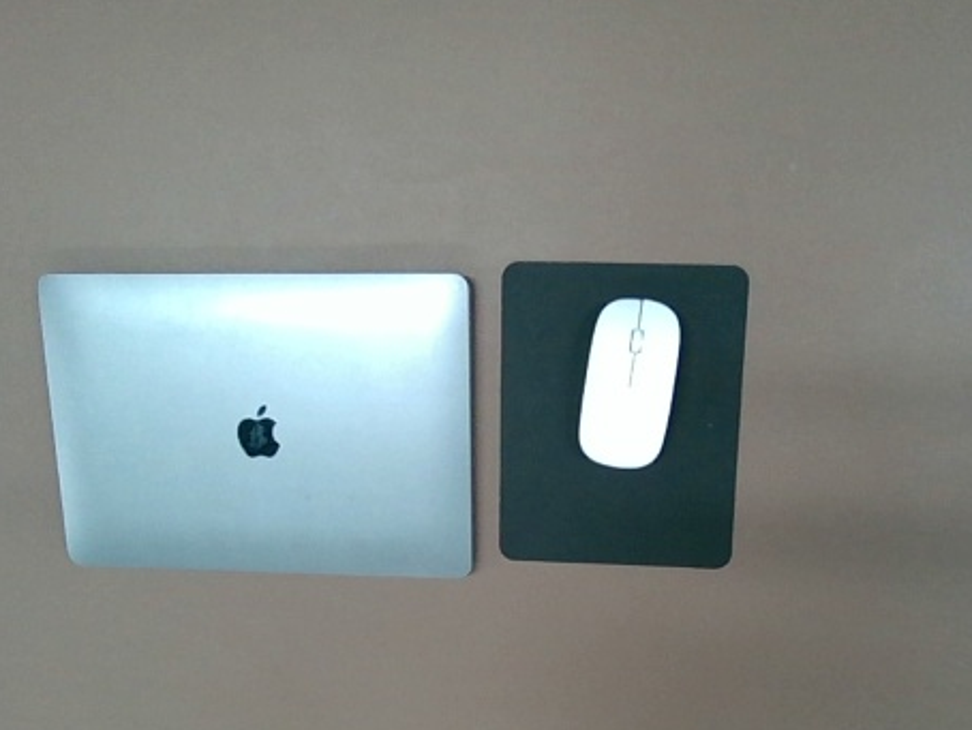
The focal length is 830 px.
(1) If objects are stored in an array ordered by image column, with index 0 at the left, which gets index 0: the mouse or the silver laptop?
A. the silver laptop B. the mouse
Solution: A
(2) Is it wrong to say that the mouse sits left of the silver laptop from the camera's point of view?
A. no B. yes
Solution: B
